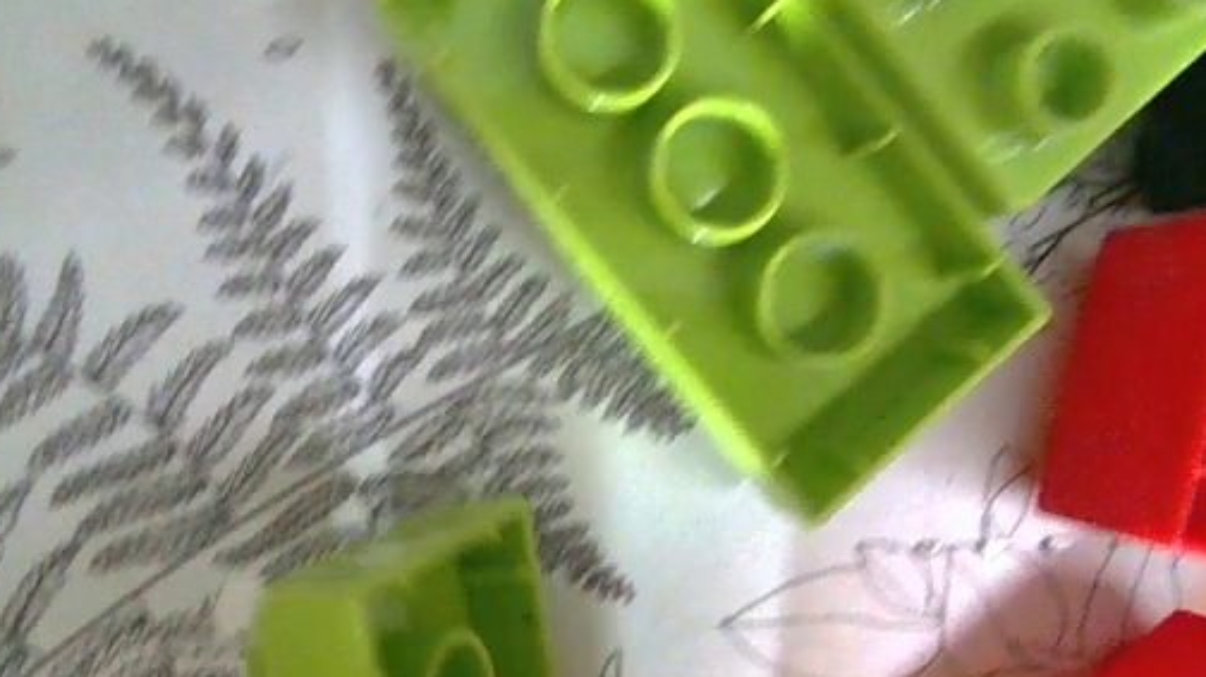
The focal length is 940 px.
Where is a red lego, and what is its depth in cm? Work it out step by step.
Location: (1159, 446)
Opposite edges: (1154, 226), (1154, 541)
Size in the image = 541 − 226 = 315 px
Real size ≈ 3.1 cm
Distance = focal length × real size ÷ size in the image = 940 × 3.1 ÷ 315 = 9.3 cm
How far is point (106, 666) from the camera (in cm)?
9.7
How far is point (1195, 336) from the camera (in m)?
0.085
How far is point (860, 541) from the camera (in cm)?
10.4
